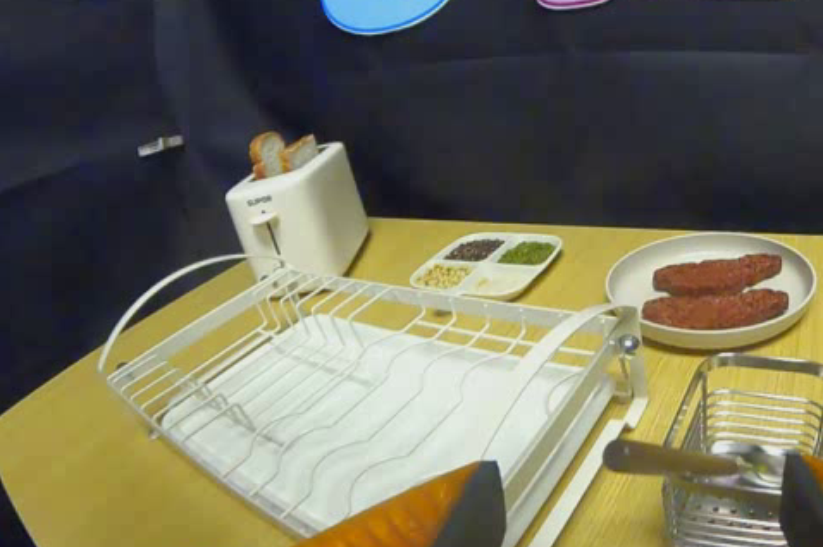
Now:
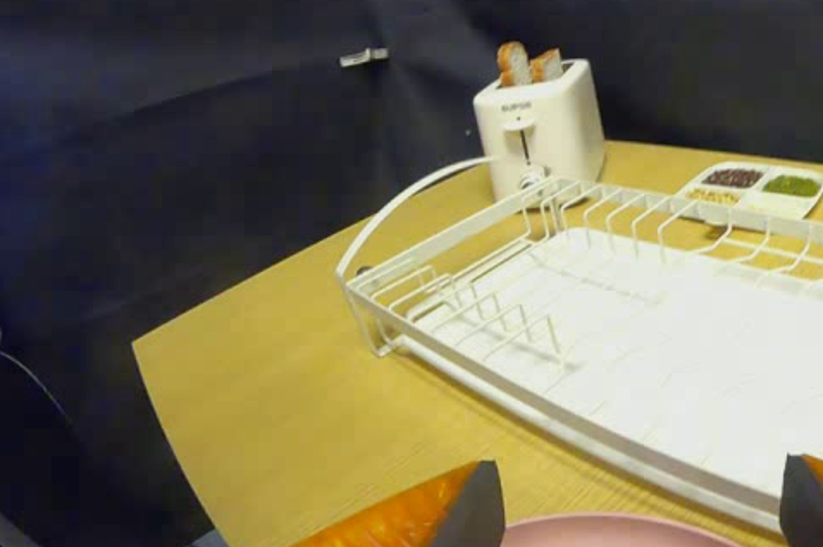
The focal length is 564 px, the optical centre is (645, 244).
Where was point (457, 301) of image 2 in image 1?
[206, 391]
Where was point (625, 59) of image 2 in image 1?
[385, 135]
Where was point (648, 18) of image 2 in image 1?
[402, 92]
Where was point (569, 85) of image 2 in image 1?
[309, 173]
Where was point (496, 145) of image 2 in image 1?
[249, 238]
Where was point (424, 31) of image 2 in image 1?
[214, 115]
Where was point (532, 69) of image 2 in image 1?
[283, 159]
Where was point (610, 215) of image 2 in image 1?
[351, 295]
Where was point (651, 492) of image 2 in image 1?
out of view
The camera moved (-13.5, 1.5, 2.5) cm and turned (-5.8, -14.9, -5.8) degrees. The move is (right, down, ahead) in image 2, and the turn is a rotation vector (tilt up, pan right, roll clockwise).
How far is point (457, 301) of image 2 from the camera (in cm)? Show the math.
In image 1: (206, 391)
Lens distortion: too large to triangulate
Depth: about 47.8 cm
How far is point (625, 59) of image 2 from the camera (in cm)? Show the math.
In image 1: (385, 135)
Lens distortion: too large to triangulate
Depth: about 82.1 cm
